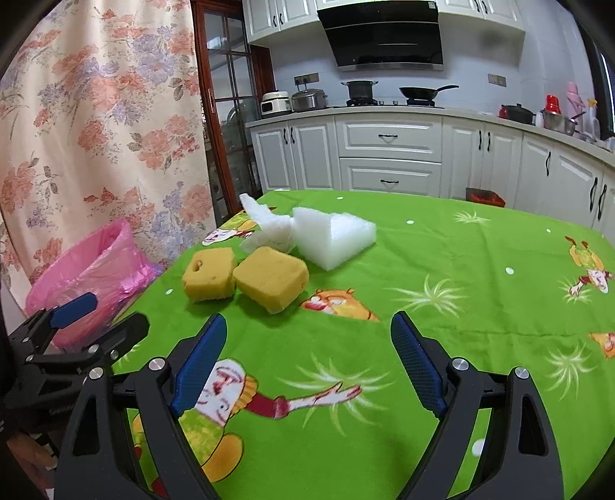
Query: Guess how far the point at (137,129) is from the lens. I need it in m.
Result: Roughly 0.423 metres.
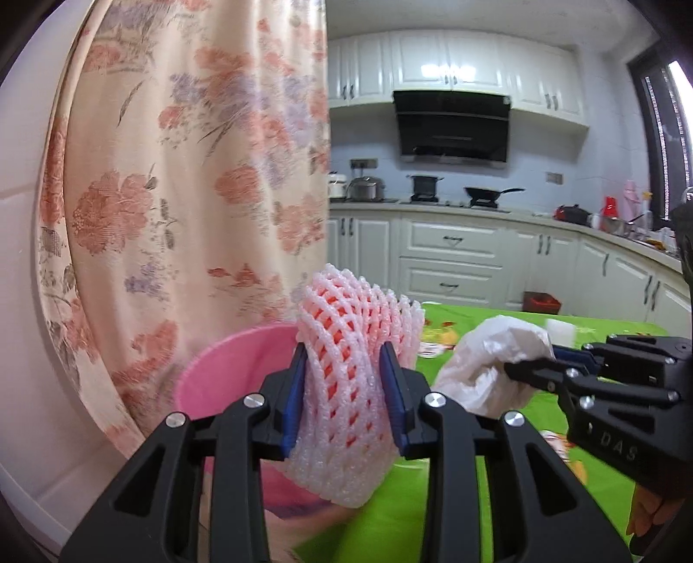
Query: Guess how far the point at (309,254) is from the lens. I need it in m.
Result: Roughly 0.673 metres.
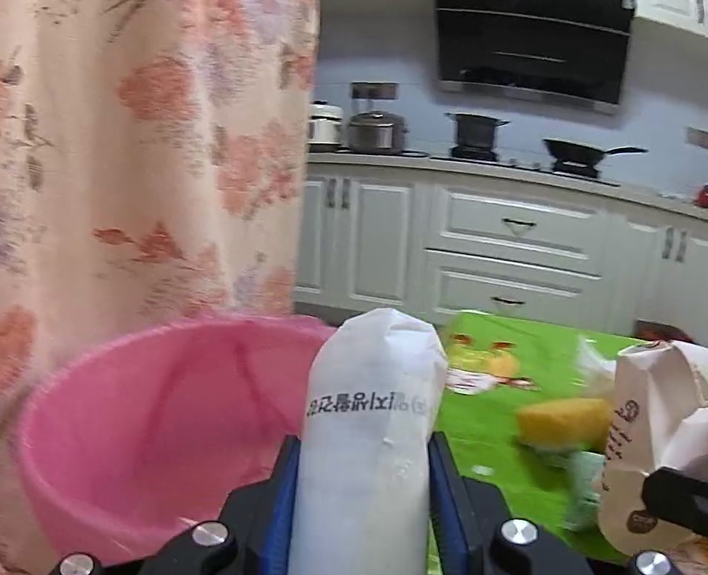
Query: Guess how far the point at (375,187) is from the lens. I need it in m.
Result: Roughly 1.856 metres.
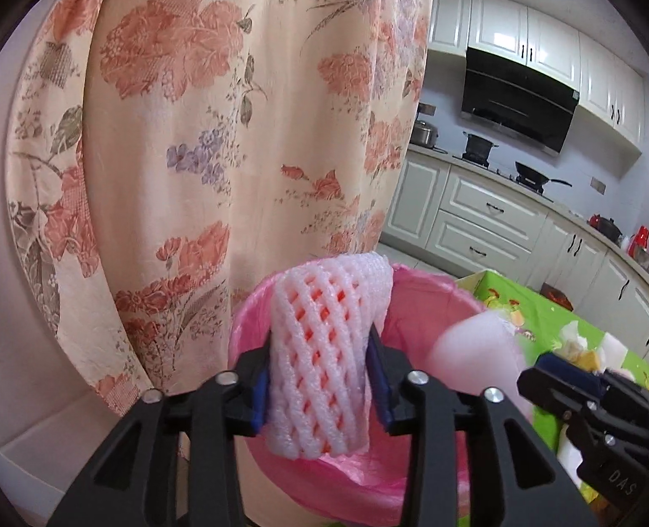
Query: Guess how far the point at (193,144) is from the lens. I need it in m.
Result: Roughly 0.154 metres.
